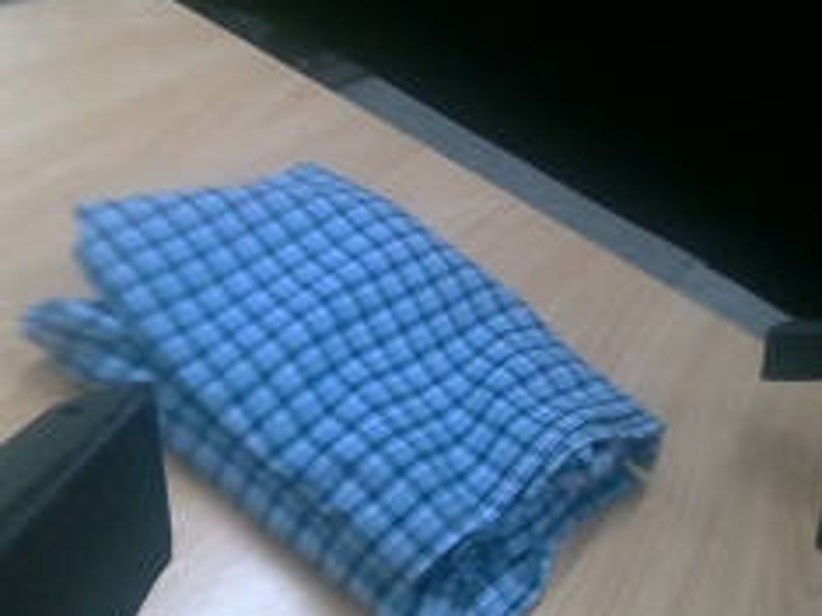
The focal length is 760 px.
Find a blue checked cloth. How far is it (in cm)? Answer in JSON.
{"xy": [393, 418], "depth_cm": 24.6}
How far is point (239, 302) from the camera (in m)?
0.257
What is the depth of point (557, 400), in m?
0.266
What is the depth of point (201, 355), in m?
0.245
